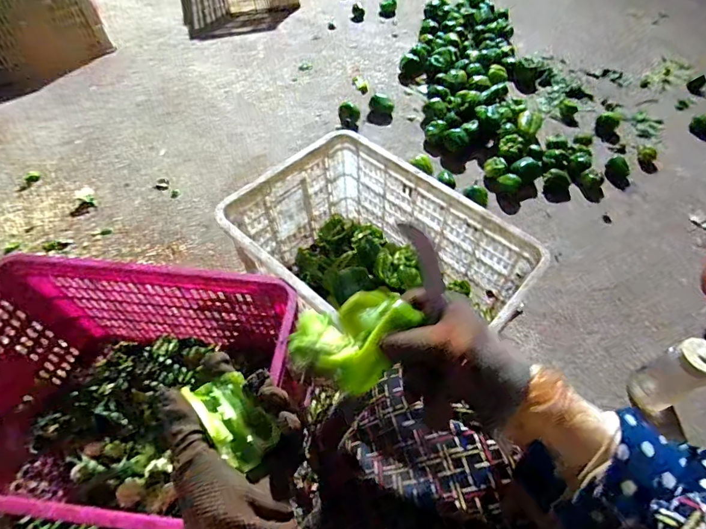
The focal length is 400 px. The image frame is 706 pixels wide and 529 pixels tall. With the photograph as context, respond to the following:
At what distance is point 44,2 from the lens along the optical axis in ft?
5.142

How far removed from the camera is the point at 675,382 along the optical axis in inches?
31.97

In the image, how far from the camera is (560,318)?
3.101 ft

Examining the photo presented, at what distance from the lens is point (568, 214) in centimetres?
120.7

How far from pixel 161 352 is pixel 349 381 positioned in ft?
2.260

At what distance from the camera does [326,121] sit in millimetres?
1373

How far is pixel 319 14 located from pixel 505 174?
1.247 metres

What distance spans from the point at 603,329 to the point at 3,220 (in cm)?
165.0

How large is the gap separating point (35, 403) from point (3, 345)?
14.1 centimetres

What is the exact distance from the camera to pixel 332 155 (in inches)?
35.94

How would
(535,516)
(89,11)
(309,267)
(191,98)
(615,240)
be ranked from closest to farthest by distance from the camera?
(535,516) → (309,267) → (615,240) → (191,98) → (89,11)

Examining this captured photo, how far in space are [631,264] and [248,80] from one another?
143.6 cm

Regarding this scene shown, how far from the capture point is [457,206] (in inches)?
30.93

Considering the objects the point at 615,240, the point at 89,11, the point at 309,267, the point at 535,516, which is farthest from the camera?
the point at 89,11

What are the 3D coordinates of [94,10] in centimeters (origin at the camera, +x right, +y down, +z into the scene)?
(-105.7, -104.6, 169.9)

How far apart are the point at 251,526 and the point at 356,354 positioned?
132 millimetres

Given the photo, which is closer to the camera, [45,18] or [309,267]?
[309,267]

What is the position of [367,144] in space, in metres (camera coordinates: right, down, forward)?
(0.033, -0.265, 0.877)

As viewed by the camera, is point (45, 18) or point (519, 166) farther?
point (45, 18)

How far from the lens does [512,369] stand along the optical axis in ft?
0.981

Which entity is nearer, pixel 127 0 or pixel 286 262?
pixel 286 262

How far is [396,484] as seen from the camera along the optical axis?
38.1 centimetres

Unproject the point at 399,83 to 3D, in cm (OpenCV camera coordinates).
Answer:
(18.5, -71.2, 156.0)
